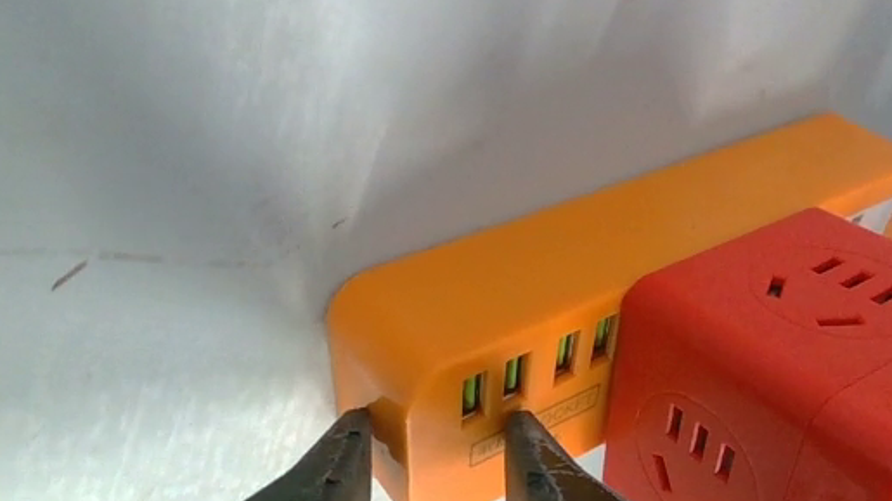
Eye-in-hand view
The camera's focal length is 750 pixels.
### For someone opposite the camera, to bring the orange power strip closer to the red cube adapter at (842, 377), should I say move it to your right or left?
Left.

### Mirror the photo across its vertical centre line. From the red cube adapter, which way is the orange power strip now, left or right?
Right.

